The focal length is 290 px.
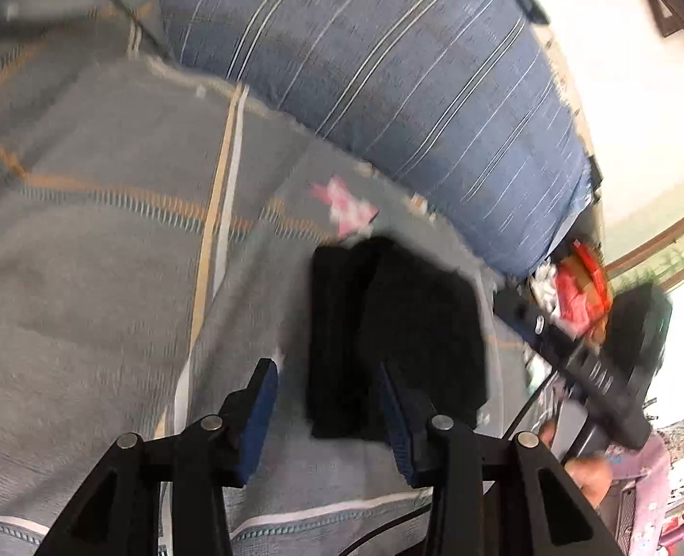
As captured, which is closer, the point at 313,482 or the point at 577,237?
the point at 313,482

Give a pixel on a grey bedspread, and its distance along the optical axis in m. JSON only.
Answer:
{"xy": [92, 264], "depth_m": 0.118}

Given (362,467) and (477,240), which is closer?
(362,467)

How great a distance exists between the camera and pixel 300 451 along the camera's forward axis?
0.508 ft

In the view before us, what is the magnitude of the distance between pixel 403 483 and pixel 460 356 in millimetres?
121

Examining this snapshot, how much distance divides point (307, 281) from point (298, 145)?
0.585ft

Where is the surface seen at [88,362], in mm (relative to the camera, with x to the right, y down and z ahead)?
(-122, 40, 98)

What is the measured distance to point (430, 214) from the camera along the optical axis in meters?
0.533

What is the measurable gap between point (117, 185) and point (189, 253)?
0.073m

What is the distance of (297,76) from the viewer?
12.16 inches

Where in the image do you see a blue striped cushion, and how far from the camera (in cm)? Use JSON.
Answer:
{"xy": [402, 88], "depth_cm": 34.9}

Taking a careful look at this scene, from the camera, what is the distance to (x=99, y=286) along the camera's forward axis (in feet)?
0.383

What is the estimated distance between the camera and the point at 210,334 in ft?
0.455

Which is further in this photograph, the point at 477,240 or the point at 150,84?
the point at 477,240

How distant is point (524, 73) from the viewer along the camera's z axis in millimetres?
358

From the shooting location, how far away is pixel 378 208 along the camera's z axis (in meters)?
0.349

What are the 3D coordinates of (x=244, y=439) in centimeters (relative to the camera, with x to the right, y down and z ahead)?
(-2.6, 4.4, 6.9)

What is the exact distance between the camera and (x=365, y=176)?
1.231 ft

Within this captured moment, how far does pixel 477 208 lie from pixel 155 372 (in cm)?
60.3
